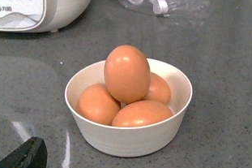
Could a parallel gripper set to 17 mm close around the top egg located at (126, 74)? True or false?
False
